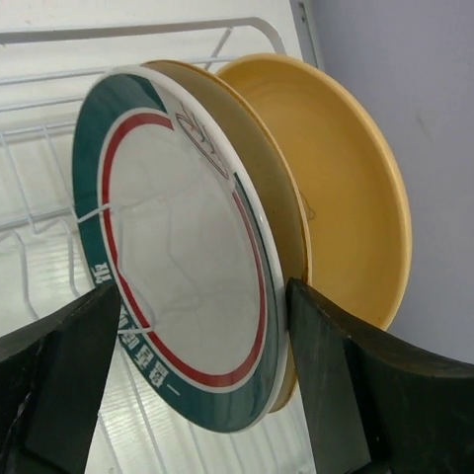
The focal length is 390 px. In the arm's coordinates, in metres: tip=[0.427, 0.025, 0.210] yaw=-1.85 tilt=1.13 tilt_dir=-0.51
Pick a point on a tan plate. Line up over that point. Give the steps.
Tan plate: at (266, 165)
Going straight down, the gripper lands at: (112, 306)
Offset right in the picture ≈ 0.015 m
Offset up in the picture ≈ 0.044 m
Picture right, in the arm's axes = (cos(yaw), sin(yaw)) = (cos(-1.85), sin(-1.85)) = (-0.276, -0.961)
Picture up, in the arm's axes = (-sin(yaw), cos(yaw)) = (0.961, -0.276)
Move = offset right × picture right + offset up × picture up = 0.015 × (-0.276, -0.961) + 0.044 × (0.961, -0.276) = (0.038, -0.027) m
Target = tip + move = (0.427, 0.025) + (0.038, -0.027) = (0.465, -0.002) m
Distance to move = √(0.038² + (-0.027)²) = 0.047 m
Lined up before the move (within 0.02 m)? 0.047 ≥ 0.02, so no
